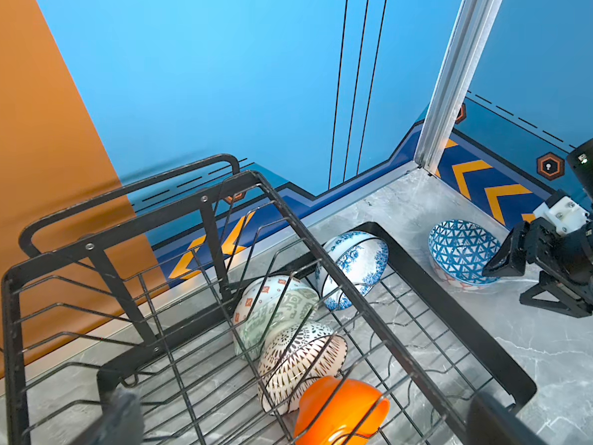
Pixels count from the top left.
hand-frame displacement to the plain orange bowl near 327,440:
2.3 centimetres right / 24.7 centimetres down / 14.7 centimetres forward.
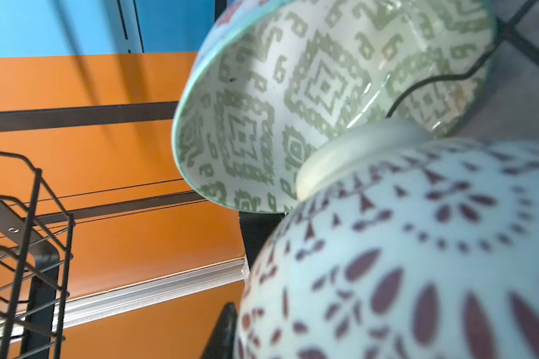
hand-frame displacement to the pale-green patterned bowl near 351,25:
4.0 centimetres right / 7.8 centimetres up / 6.7 centimetres forward.
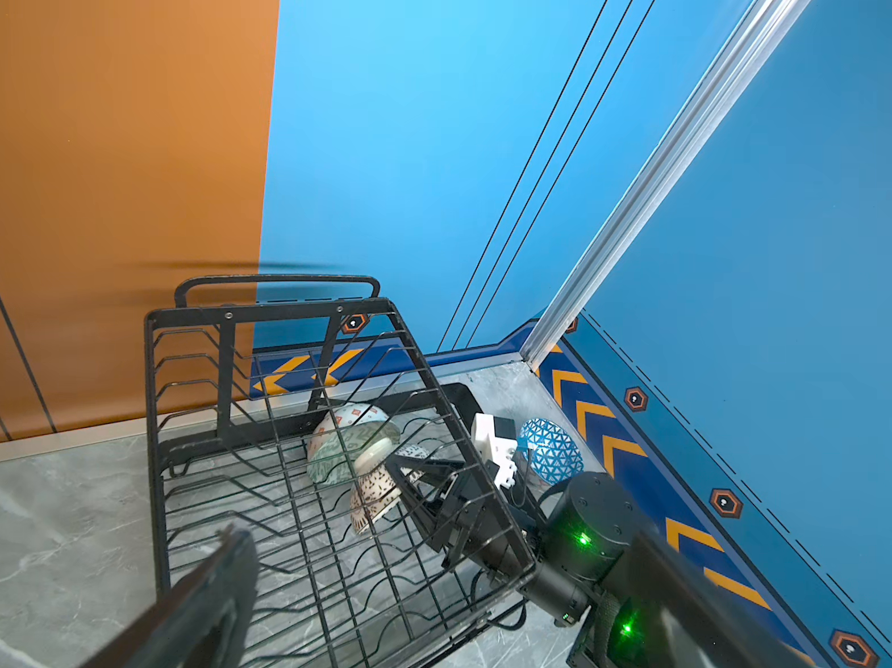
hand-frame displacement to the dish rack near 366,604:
8.4 centimetres left / 34.5 centimetres down / 18.9 centimetres forward.
